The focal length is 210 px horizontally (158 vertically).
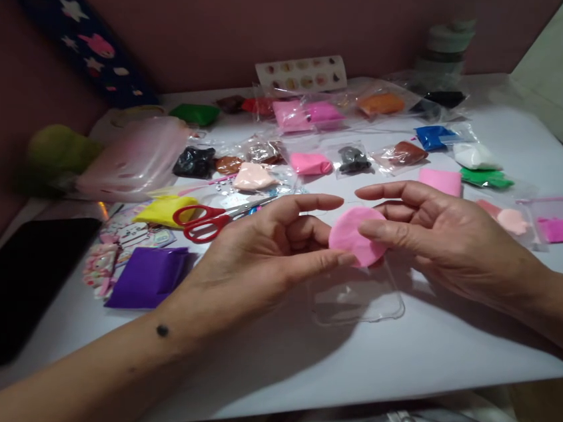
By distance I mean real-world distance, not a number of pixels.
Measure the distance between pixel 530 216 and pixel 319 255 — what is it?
9.02 inches

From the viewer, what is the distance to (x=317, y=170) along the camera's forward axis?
0.263 meters

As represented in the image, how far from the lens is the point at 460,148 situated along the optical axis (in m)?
0.228

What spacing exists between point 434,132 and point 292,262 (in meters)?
0.308

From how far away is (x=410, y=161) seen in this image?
0.241 m

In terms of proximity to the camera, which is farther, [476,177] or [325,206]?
[476,177]

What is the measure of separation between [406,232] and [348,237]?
0.129 feet

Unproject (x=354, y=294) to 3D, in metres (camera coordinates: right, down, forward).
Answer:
(0.062, 0.097, 0.170)

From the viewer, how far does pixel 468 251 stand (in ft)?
0.274

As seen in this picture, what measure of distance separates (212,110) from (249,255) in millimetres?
374

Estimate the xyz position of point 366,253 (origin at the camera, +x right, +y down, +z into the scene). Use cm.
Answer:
(5.8, 3.9, 13.4)

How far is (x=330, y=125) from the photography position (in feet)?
1.060

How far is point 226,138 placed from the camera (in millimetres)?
365

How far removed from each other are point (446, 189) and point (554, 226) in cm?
12.5

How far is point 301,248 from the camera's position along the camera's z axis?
164mm

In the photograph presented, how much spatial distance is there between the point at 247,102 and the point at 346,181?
239 millimetres

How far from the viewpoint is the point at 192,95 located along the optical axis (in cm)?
48.0

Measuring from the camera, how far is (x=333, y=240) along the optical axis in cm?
13.8

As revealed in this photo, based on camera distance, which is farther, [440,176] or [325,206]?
[440,176]

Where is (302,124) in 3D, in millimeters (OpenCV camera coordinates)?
(34, -167, 324)

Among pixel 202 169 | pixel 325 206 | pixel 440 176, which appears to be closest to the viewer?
pixel 325 206

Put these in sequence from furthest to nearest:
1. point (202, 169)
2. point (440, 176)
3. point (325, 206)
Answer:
1. point (202, 169)
2. point (440, 176)
3. point (325, 206)
